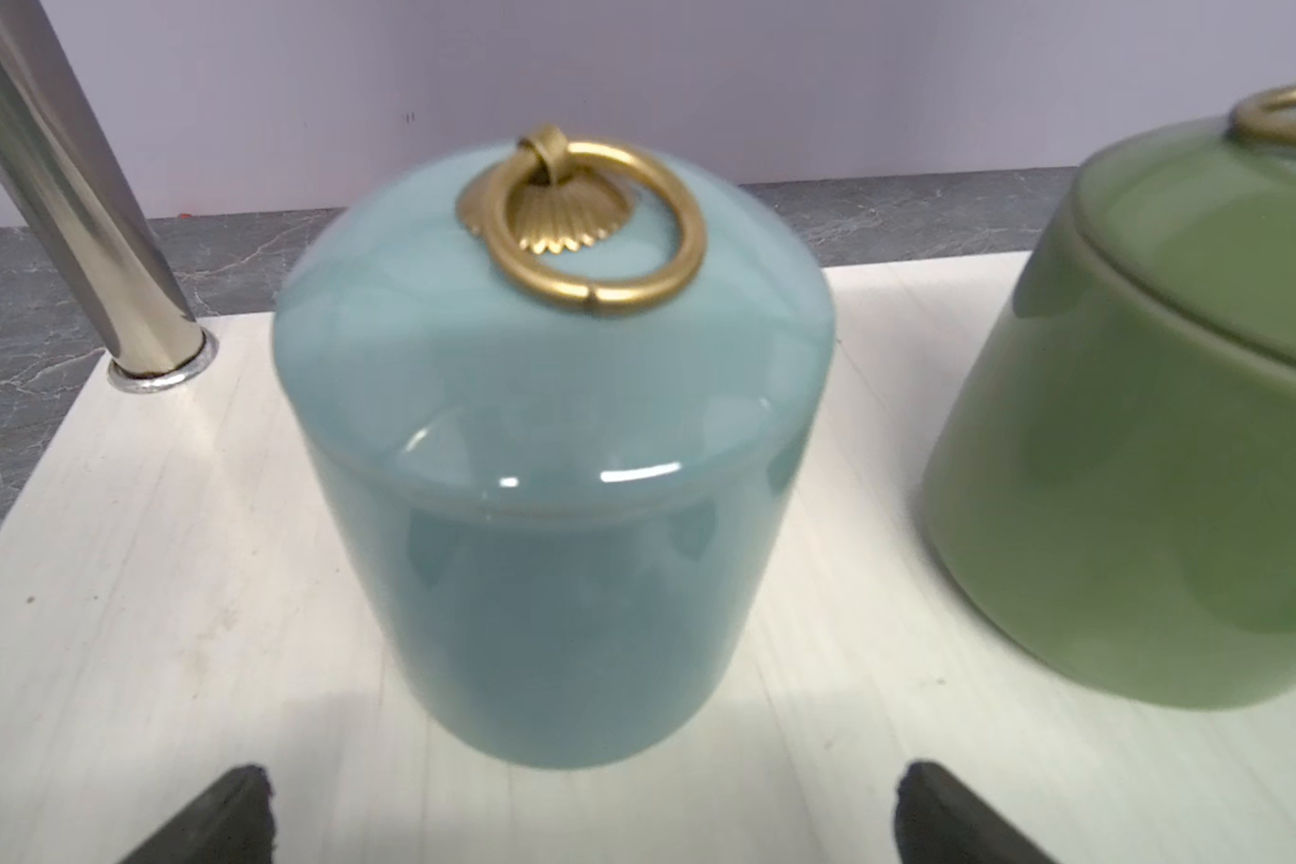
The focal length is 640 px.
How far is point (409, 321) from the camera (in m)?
0.073
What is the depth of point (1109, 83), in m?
0.432
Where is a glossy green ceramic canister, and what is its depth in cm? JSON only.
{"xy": [1196, 488], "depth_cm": 9.4}
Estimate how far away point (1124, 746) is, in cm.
12.0
